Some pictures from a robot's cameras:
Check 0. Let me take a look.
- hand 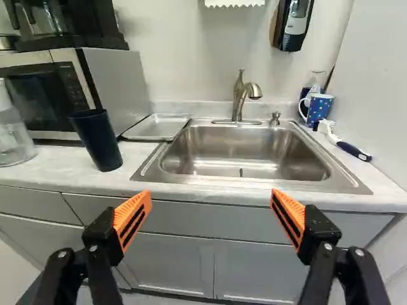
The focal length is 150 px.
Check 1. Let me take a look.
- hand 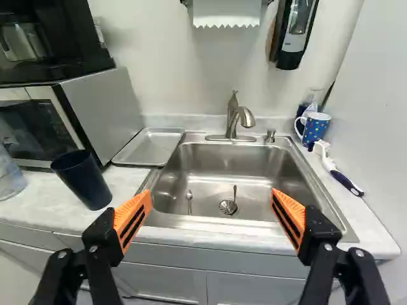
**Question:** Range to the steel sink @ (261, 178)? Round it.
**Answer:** 32 in

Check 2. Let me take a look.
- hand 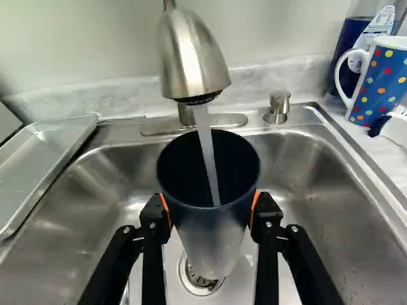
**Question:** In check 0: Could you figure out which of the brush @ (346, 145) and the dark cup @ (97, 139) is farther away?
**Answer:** the brush

